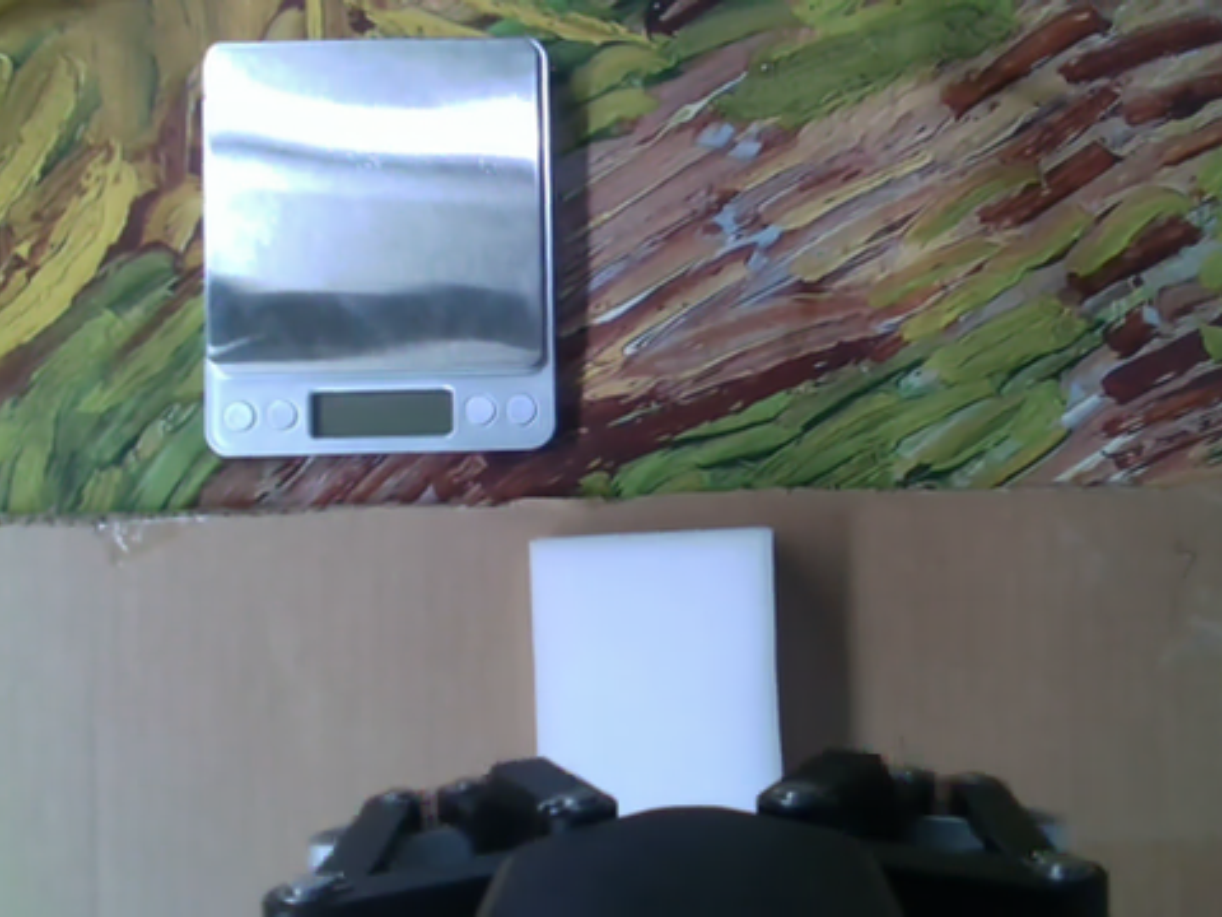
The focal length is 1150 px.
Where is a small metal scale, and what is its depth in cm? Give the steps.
Position in the image: (375, 138)
Edges: (204, 248), (551, 248)
Apparent span = 551 - 204 = 347 px
True span: about 10.4 cm
Distance = focal length * true span / apparent span = 1150 * 10.4 / 347 = 34.5 cm
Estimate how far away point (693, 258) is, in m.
0.36
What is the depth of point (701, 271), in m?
0.36
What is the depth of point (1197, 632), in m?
0.36
